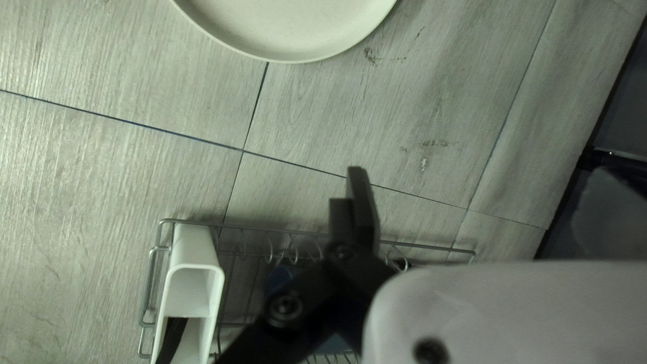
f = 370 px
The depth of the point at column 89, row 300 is 14.7in.
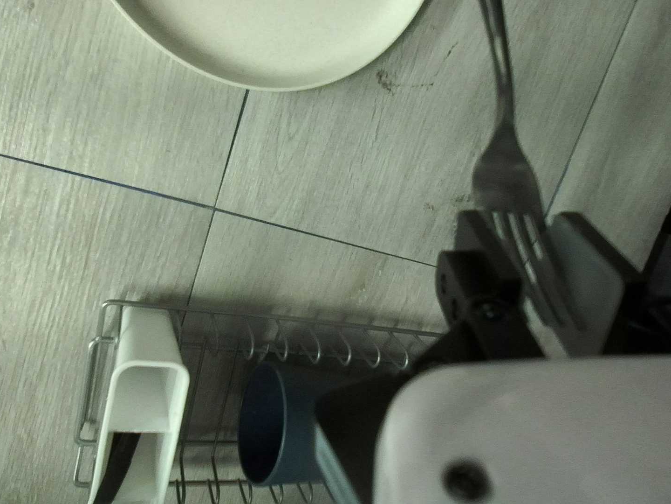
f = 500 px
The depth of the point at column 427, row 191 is 17.2in.
